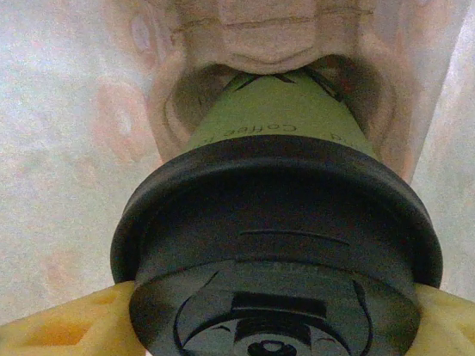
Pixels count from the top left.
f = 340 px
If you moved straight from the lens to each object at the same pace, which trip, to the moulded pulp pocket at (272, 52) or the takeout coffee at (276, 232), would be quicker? the takeout coffee
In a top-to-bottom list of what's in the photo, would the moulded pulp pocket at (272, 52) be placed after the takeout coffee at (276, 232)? no
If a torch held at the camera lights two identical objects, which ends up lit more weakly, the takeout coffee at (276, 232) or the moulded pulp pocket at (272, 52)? the moulded pulp pocket
